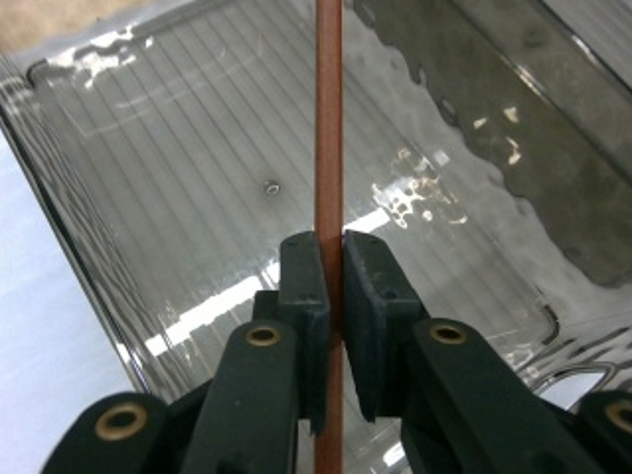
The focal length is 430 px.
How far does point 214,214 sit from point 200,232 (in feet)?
0.035

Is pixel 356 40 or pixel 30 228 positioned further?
pixel 356 40

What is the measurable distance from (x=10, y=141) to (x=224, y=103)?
0.114 metres

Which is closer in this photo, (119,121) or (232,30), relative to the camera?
(119,121)

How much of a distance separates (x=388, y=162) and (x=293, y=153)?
0.048m

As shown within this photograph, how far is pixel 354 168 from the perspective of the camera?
0.214m

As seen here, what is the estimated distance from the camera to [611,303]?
0.204 meters

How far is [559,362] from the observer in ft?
0.629

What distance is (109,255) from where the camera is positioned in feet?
0.569

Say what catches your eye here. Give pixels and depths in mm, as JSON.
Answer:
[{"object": "chopstick", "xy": [326, 139], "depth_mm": 94}]

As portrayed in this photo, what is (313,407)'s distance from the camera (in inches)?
2.94

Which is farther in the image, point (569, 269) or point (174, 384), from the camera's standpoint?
point (569, 269)

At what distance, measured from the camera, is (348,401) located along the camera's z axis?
175 millimetres

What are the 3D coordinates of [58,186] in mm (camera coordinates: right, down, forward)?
(-87, -17, 140)

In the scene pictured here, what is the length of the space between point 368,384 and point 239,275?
0.392 feet

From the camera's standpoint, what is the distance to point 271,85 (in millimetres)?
227

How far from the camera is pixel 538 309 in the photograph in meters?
0.199

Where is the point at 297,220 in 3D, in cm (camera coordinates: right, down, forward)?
(-0.9, -0.8, 20.1)
